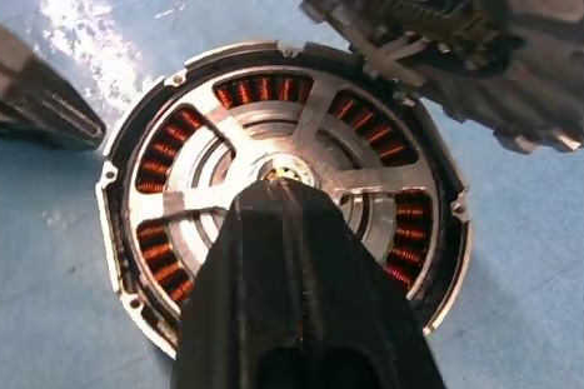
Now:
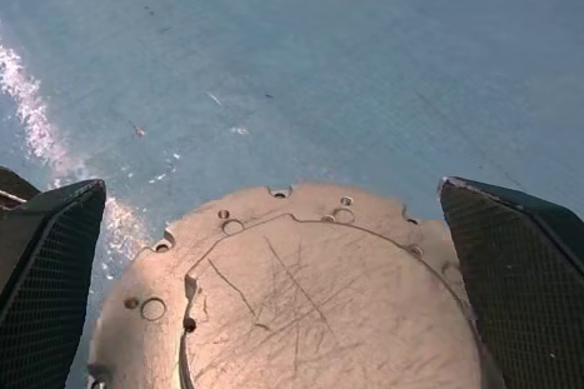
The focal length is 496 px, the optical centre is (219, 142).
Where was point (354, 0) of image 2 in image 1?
out of view
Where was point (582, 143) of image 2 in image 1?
hidden
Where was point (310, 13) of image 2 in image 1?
out of view
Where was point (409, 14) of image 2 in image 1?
out of view
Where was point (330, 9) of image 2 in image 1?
out of view
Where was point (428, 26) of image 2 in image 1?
out of view
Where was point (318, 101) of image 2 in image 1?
out of view
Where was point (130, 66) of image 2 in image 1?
out of view
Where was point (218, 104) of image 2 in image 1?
out of view
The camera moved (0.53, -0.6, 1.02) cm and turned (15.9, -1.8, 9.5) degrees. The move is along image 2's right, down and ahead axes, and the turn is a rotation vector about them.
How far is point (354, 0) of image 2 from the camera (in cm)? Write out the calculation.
Match in image 1: out of view, so can't triangulate
Estimated depth ≈ 26.4 cm
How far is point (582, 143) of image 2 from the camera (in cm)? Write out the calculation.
Match in image 1: hidden, so can't triangulate
Estimated depth ≈ 18.1 cm
